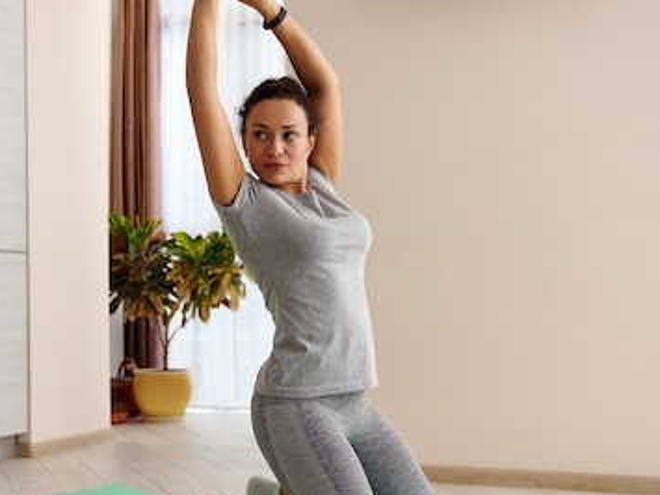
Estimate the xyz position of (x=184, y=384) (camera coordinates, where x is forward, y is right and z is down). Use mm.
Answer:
(5713, -756, 712)

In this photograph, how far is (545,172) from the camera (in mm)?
3581

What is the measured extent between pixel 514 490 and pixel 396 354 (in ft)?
1.93

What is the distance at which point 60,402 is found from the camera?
445cm

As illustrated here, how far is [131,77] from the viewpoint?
21.0ft

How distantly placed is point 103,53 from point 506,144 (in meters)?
2.05

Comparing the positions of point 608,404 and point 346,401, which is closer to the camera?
point 346,401

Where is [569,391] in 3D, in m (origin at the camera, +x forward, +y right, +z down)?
(3.53, 0.76, 0.46)

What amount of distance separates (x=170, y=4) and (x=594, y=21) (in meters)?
3.51

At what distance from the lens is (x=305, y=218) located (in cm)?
232

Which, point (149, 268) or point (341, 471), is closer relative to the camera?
point (341, 471)

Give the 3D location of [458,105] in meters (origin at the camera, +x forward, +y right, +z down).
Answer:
(3.69, 0.42, -0.47)

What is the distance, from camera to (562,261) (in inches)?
140

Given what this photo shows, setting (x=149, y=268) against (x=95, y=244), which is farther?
(x=149, y=268)

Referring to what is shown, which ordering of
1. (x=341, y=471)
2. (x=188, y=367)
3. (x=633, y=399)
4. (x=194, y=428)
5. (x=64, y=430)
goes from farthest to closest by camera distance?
1. (x=188, y=367)
2. (x=194, y=428)
3. (x=64, y=430)
4. (x=633, y=399)
5. (x=341, y=471)

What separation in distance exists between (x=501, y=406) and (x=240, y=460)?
3.82ft

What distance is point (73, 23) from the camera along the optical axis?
466cm

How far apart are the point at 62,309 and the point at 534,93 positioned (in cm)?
212

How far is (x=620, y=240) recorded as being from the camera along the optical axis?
349 centimetres

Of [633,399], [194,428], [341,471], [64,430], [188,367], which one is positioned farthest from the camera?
[188,367]

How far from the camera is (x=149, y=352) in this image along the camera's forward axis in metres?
6.30

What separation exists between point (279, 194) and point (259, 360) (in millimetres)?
3958

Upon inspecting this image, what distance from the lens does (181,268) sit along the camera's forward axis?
5687 millimetres
